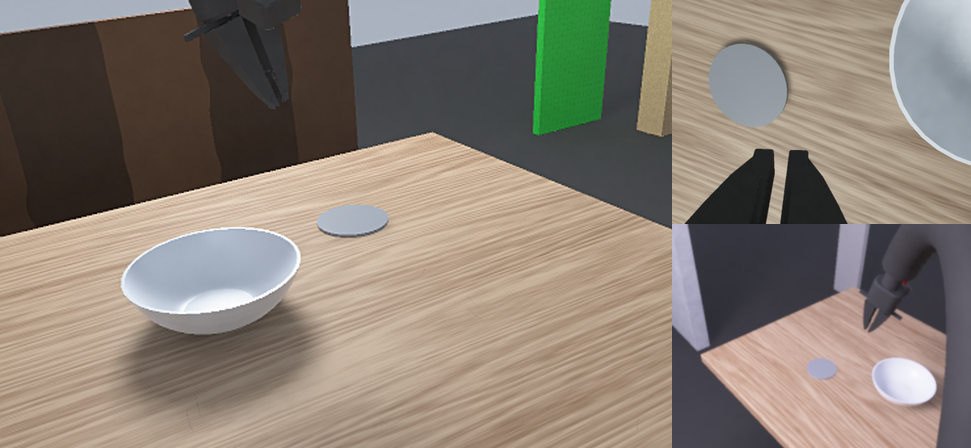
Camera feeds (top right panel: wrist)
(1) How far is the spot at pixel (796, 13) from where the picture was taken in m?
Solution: approximately 0.265 m
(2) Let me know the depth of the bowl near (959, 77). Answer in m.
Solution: approximately 0.245 m
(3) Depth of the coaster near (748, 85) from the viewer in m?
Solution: approximately 0.297 m
